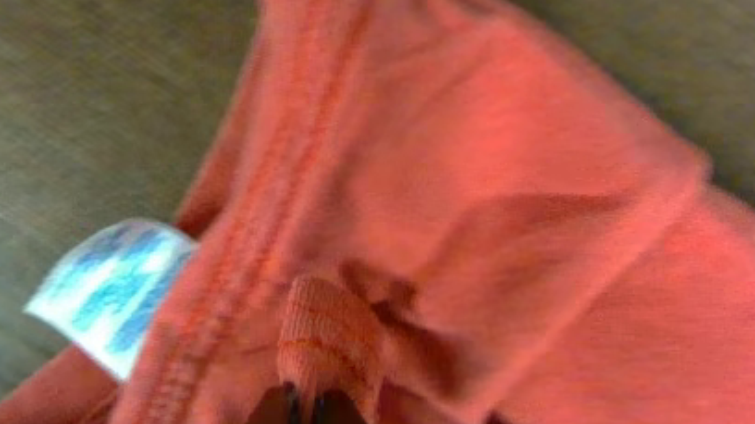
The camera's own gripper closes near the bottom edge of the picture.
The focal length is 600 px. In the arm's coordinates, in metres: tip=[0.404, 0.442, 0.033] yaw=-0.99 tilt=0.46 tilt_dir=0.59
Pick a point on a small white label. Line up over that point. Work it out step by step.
Small white label: pixel (97, 299)
Going straight down, the gripper lands at: (305, 362)
Error right in the image: about -0.042 m
Error up in the image: about 0.016 m
Image right, in the arm's axes = (cos(yaw), sin(yaw)) = (cos(-0.99), sin(-0.99)) = (0.549, -0.836)
Image up, in the arm's axes = (-sin(yaw), cos(yaw)) = (0.836, 0.549)
Move = error right * image right + error up * image up = -0.042 * (0.549, -0.836) + 0.016 * (0.836, 0.549) = (-0.010, 0.044) m
Target = tip + move = (0.404, 0.442) + (-0.010, 0.044) = (0.394, 0.486) m
Distance to move = sqrt((-0.010)^2 + 0.044^2) = 0.045 m
Already lined up (within 0.02 m)? 0.045 >= 0.02, so no
